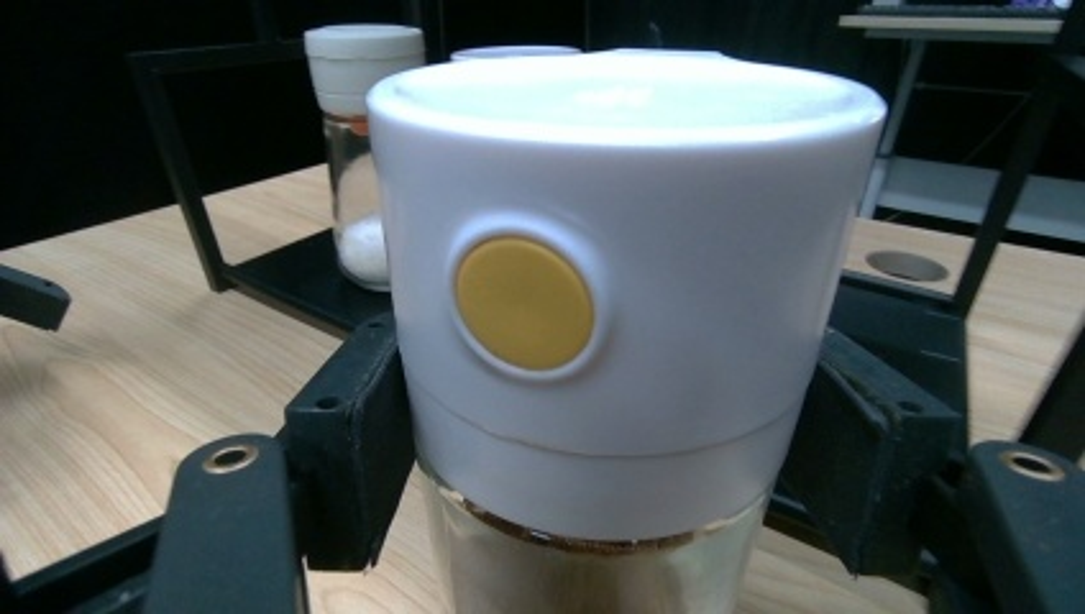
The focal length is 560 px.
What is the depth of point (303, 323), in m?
0.315
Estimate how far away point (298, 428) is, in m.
0.065
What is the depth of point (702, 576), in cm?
6.9
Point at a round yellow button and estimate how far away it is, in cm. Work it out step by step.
Location: (520, 287)
Edges: (471, 250), (576, 354)
Size in pixels = √((576 - 471)² + (354 - 250)²) = 148 px
Actual size ≈ 1.2 cm
Distance from the camera = focal length · actual size / size in pixels = 560 · 1.2 / 148 = 4.5 cm
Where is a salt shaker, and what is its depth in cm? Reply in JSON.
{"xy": [359, 52], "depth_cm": 25.4}
